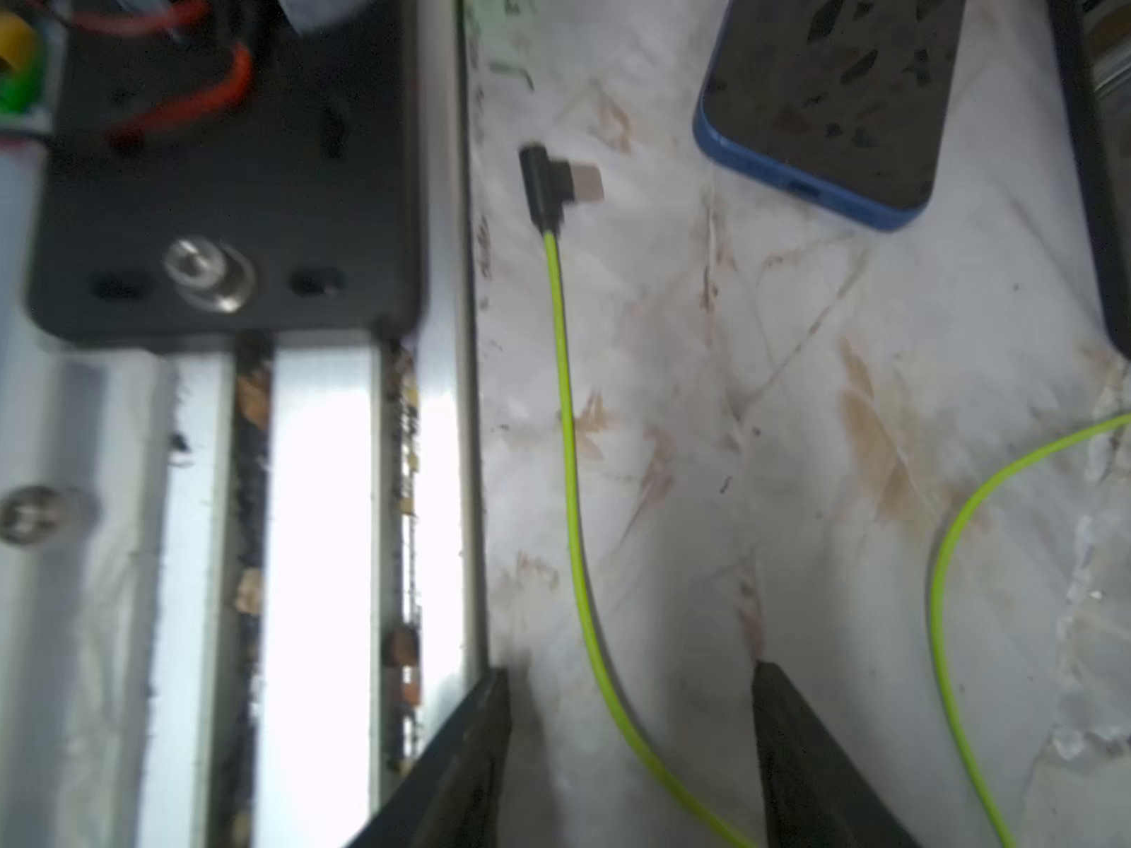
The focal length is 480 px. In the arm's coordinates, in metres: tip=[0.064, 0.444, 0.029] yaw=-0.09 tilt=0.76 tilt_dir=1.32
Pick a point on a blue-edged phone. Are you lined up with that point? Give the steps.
Blue-edged phone: at (823, 101)
Spot straight below the gripper: (629, 682)
Gap right in the image ≈ 0.052 m
Gap up in the image ≈ 0.142 m
Image right, in the arm's axes = (cos(yaw), sin(yaw)) = (cos(-0.09), sin(-0.09)) = (0.996, -0.090)
Image up, in the arm's axes = (-sin(yaw), cos(yaw)) = (0.090, 0.996)
Move = gap right × image right + gap up × image up = 0.052 × (0.996, -0.090) + 0.142 × (0.090, 0.996) = (0.065, 0.137) m
Goal = tip + move = (0.064, 0.444) + (0.065, 0.137) = (0.129, 0.581) m
Length of the move = √(0.065² + 0.137²) = 0.152 m
Lined up (within 0.02 m)? 0.152 ≥ 0.02, so no
